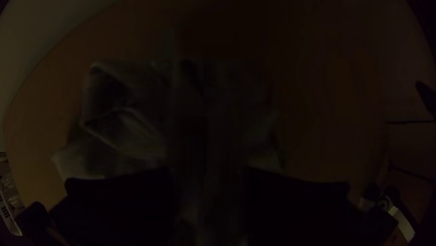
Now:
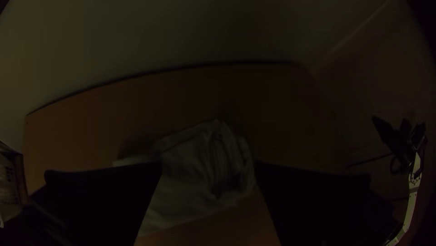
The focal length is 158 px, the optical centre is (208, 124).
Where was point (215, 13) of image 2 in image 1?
out of view
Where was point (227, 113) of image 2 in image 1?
[225, 41]
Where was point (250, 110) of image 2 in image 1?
[265, 36]
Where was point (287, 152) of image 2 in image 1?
[329, 106]
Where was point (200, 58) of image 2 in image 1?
out of view
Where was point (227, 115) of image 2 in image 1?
[225, 44]
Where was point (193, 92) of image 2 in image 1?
[163, 18]
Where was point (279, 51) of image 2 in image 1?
out of view
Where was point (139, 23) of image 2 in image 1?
out of view
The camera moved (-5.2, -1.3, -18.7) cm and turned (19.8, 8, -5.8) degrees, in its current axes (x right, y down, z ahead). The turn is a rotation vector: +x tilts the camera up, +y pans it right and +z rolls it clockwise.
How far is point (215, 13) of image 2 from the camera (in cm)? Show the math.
Match in image 1: out of view, so can't triangulate
Depth ≈ 30.8 cm
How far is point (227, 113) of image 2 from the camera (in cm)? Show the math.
Match in image 1: (225, 41)
Lens distortion: too large to triangulate
Depth ≈ 43.7 cm
